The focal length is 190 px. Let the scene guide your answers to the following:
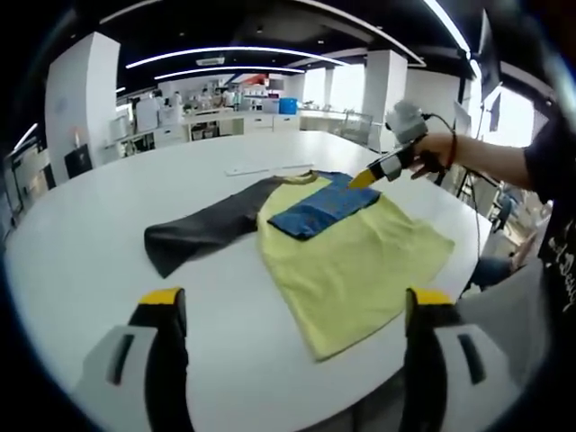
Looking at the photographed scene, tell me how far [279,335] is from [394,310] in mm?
157

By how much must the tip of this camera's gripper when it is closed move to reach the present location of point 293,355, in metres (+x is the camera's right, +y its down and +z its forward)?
(0.002, 0.104, 0.042)

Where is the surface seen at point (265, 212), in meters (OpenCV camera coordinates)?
(-0.060, -0.001, 0.381)

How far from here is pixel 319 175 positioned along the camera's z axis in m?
0.552

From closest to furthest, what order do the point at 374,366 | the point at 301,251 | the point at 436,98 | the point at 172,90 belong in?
1. the point at 374,366
2. the point at 301,251
3. the point at 436,98
4. the point at 172,90

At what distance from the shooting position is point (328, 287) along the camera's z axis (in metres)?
0.246

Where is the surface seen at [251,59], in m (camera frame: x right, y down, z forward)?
(-1.537, -5.458, 5.042)

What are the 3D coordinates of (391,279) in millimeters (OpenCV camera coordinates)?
(151, 103, 257)

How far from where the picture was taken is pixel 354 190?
491mm

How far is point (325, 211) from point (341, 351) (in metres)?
0.276

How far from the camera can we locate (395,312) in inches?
8.19

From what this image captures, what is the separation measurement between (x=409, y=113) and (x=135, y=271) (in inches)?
21.04

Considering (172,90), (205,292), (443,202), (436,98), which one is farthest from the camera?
(172,90)

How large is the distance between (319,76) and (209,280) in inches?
296.27

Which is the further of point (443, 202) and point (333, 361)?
point (443, 202)

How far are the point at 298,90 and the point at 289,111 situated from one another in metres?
4.917

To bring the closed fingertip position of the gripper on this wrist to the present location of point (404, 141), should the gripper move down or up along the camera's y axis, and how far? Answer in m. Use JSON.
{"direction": "up", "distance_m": 0.175}

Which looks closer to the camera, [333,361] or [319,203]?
[333,361]

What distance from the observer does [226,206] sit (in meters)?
0.396

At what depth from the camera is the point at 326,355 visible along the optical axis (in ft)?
0.545

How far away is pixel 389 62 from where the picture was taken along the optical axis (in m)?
2.911

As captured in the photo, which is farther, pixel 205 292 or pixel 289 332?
pixel 205 292

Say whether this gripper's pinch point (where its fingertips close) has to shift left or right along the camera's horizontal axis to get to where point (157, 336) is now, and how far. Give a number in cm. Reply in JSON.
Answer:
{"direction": "left", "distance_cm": 5.5}

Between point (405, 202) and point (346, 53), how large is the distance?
6189mm

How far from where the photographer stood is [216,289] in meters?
0.230

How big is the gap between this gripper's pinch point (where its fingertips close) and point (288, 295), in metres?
0.124

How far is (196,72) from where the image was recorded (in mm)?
4630
